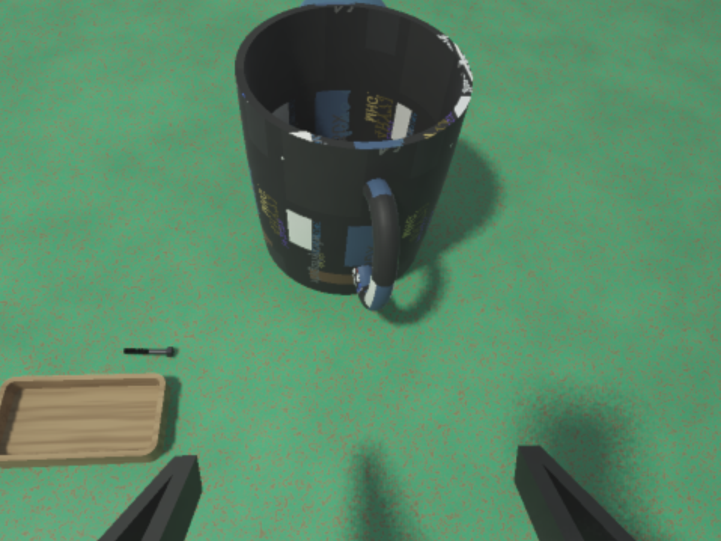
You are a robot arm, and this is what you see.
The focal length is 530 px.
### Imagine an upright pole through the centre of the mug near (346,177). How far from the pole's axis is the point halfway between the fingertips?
16 centimetres

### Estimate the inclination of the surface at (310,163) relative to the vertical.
0°

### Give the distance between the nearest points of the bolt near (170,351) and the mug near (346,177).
7 centimetres

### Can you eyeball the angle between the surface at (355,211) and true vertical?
1°

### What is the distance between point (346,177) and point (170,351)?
12 centimetres

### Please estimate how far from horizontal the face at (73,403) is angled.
0°

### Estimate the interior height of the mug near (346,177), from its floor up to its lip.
9 centimetres

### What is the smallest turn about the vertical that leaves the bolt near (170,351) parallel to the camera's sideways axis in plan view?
1°

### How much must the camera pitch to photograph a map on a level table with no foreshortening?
37°

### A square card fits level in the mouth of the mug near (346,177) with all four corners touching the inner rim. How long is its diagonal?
9 centimetres

